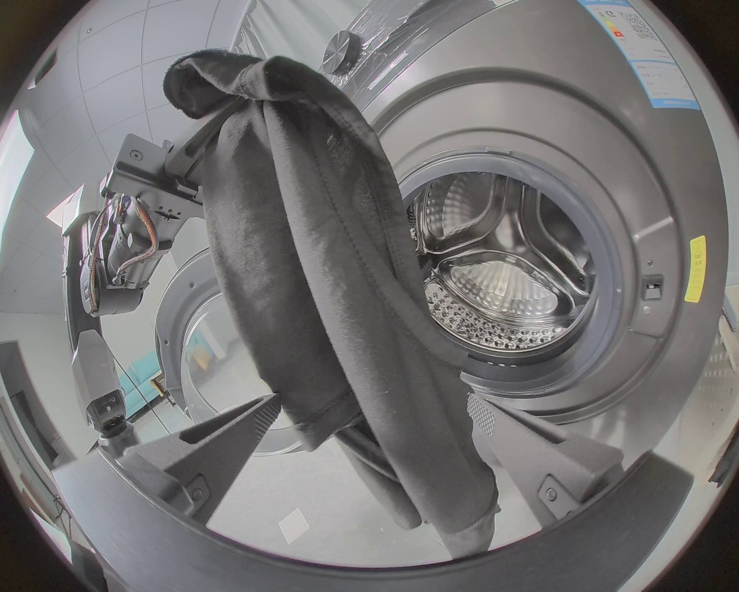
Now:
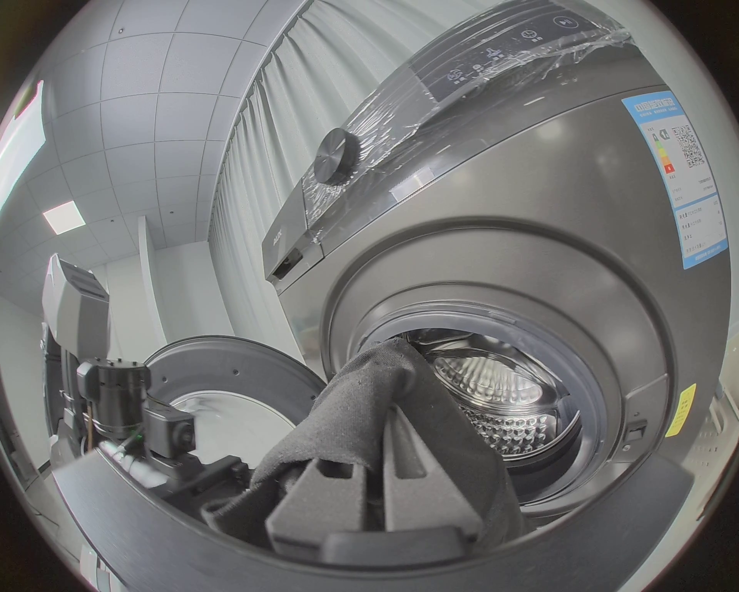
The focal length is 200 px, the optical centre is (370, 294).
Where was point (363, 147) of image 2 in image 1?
[365, 40]
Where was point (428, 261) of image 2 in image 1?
[430, 118]
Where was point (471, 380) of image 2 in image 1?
[487, 289]
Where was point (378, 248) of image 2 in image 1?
[386, 117]
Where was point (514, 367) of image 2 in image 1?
[529, 273]
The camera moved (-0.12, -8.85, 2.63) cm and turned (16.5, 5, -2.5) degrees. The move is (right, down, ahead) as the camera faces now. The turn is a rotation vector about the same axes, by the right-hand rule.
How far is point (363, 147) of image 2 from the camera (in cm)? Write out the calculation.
In image 1: (365, 40)
Lens distortion: too large to triangulate
Depth ≈ 15.8 cm
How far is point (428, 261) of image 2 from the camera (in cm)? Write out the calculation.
In image 1: (430, 118)
Lens distortion: too large to triangulate
Depth ≈ 16.8 cm
